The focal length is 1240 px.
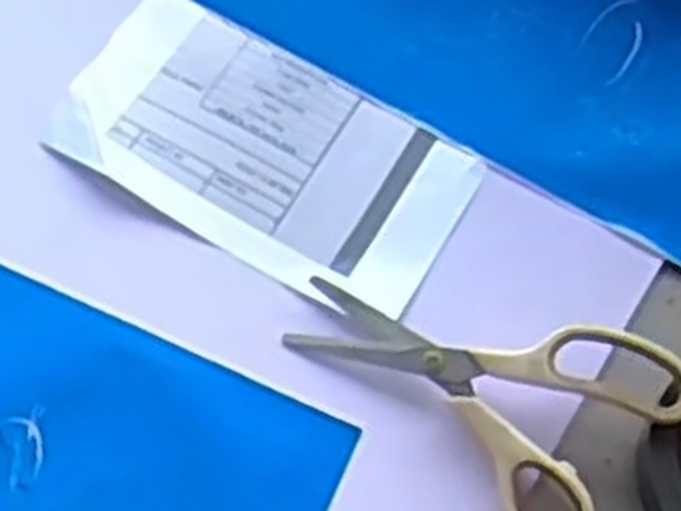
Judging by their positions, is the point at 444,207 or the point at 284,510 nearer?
the point at 284,510

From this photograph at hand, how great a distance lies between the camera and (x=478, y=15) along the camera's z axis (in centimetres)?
68.9

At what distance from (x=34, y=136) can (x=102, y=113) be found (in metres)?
0.036

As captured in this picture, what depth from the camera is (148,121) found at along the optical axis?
64.9cm

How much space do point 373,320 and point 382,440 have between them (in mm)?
58

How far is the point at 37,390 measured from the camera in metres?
0.592

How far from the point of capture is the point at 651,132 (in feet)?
2.167

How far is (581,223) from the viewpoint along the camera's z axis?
0.635 m

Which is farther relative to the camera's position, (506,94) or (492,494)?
(506,94)

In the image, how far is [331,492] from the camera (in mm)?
579

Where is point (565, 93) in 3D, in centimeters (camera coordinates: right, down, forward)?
(12.3, -8.9, 67.5)

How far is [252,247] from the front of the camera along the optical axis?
62.2 centimetres

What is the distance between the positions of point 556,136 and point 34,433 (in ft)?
1.010

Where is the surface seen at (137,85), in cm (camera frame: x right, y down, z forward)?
(-10.7, -9.0, 65.7)

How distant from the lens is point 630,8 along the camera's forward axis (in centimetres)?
68.9

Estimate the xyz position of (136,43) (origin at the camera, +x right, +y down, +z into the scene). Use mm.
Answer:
(-109, -113, 666)

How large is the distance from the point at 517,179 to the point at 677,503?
18.4 centimetres

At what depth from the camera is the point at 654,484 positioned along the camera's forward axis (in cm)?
57.3

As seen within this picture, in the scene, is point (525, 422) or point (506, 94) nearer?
point (525, 422)

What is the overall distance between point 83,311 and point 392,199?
0.164 meters

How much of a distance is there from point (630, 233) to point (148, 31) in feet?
0.909
